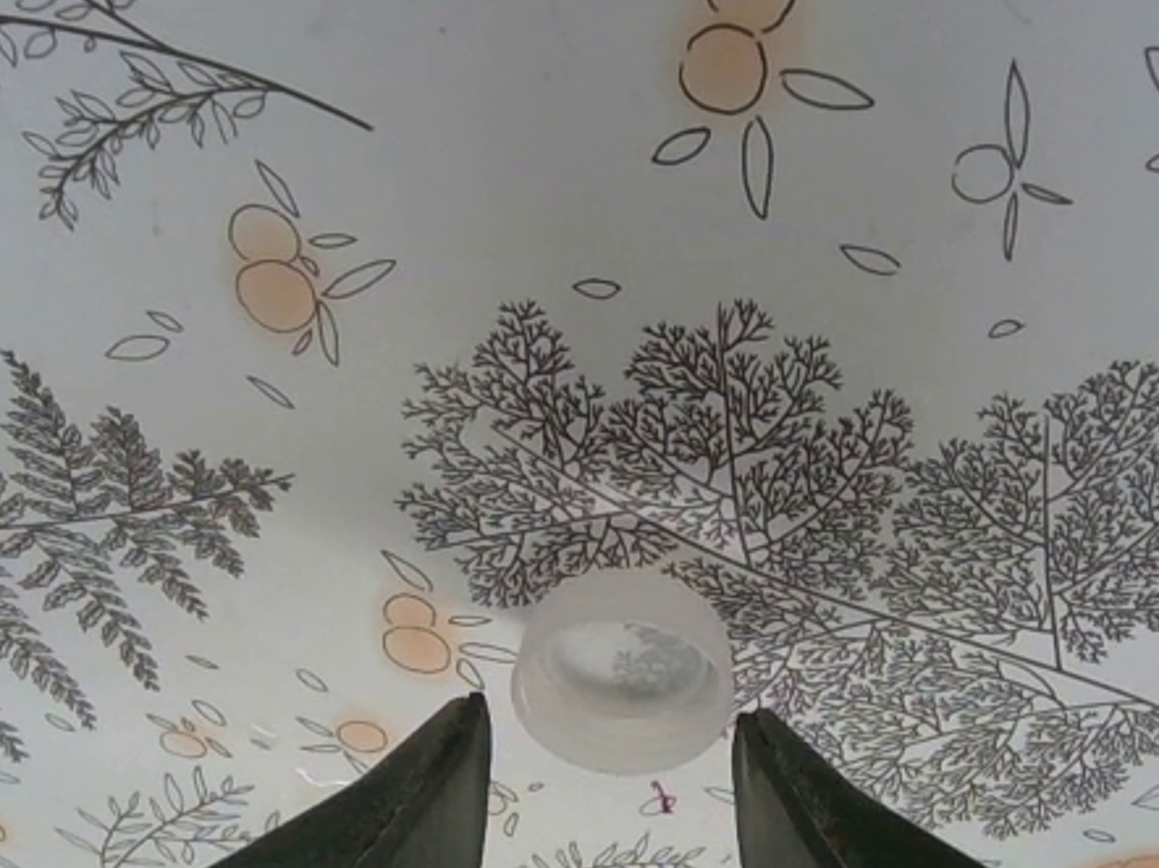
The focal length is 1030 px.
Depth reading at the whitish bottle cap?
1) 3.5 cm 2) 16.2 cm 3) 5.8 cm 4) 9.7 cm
2) 16.2 cm
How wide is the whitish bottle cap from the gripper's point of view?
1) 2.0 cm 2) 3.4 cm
2) 3.4 cm
